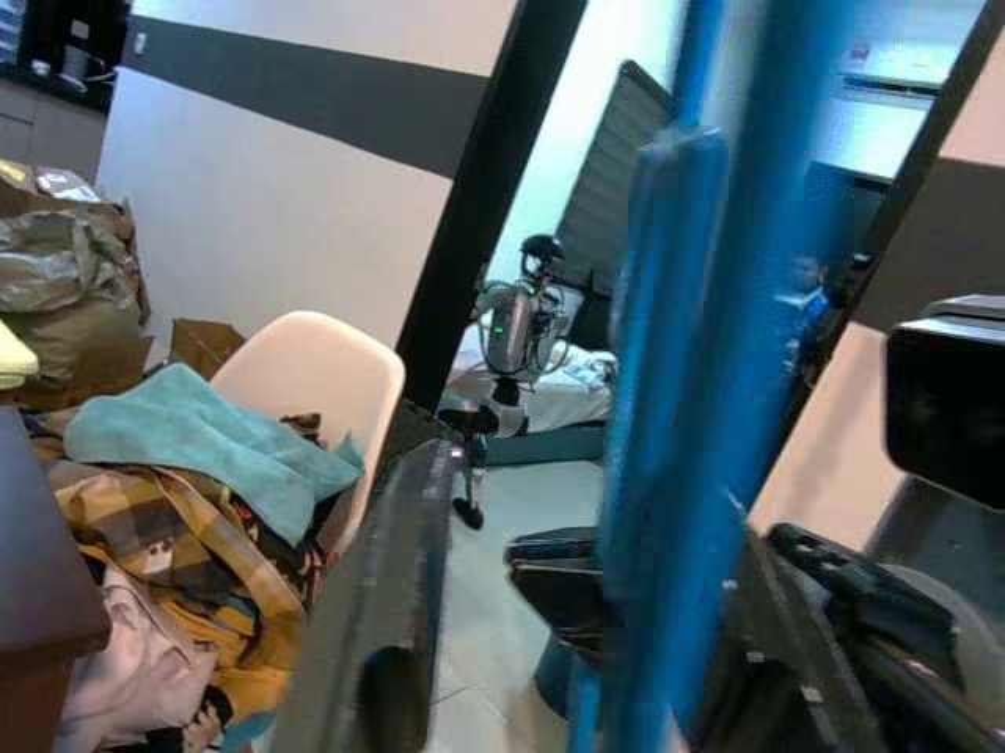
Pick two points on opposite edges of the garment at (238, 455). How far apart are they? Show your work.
Real size ≈ 28.5 cm
Endpoints: (94, 398), (335, 493)
Apparent size = √((335 - 94)² + (493 - 398)²) = 259 px
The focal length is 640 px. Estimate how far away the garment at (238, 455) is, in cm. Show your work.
Depth = focal length × real size / apparent size = 640 × 28.5 / 259 = 70.4 cm
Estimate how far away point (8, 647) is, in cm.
34.4
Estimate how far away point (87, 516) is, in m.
0.612
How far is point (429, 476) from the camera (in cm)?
9.1
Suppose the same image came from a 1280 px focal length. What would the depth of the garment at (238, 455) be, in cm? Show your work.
Depth = focal length × real size / apparent size = 1280 × 28.5 / 259 = 140.8 cm
